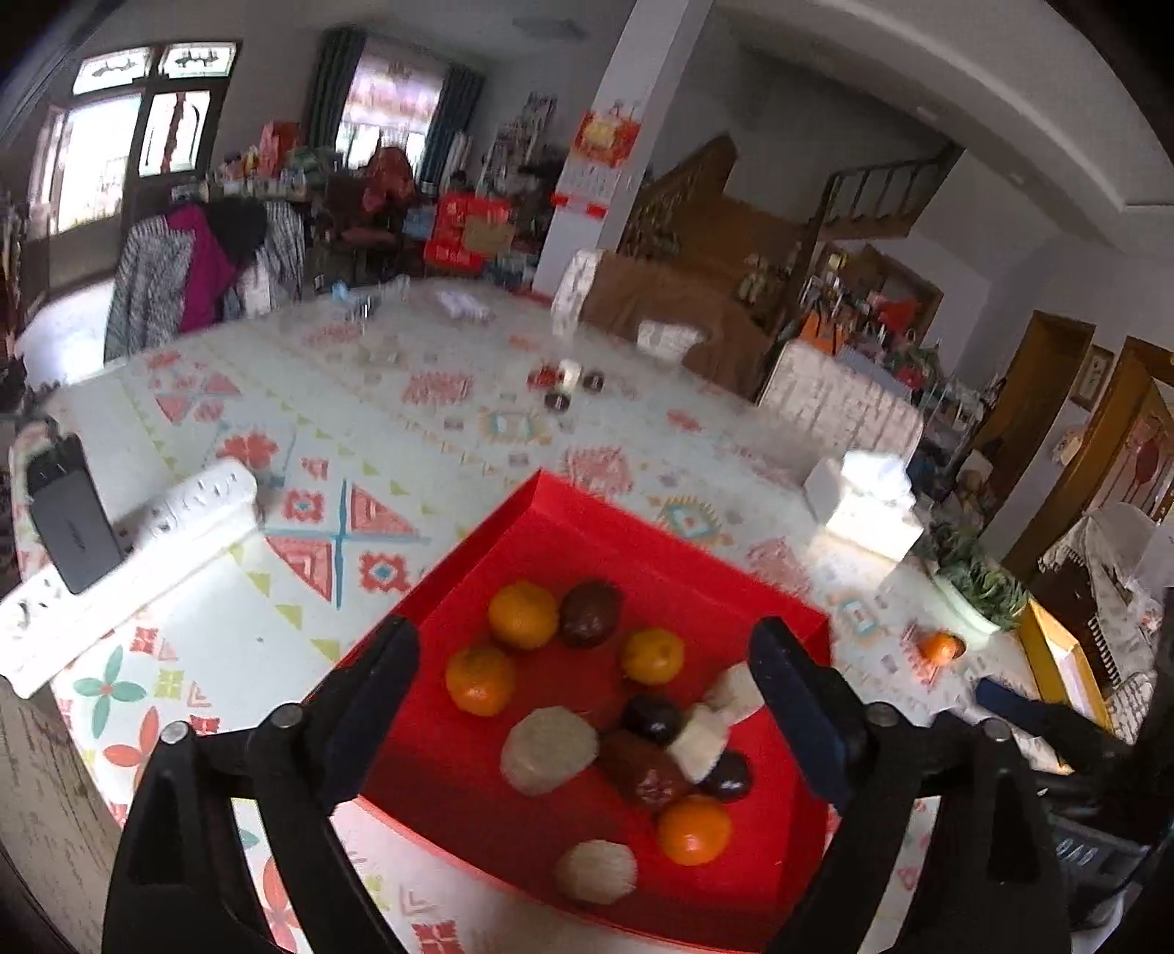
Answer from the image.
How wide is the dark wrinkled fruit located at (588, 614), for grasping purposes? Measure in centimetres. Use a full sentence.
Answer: In reality, the dark wrinkled fruit located at (588, 614) is 3.2 centimetres wide.
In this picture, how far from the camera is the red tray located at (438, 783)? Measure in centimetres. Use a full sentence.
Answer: The distance between the lens and the red tray located at (438, 783) is 15.8 centimetres.
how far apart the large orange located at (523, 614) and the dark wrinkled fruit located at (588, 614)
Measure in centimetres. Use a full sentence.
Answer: A string stretched from the large orange located at (523, 614) to the dark wrinkled fruit located at (588, 614) would measure 3.6 centimetres.
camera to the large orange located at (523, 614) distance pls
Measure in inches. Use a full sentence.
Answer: Looking through the camera, the large orange located at (523, 614) is about 8.5 inches away.
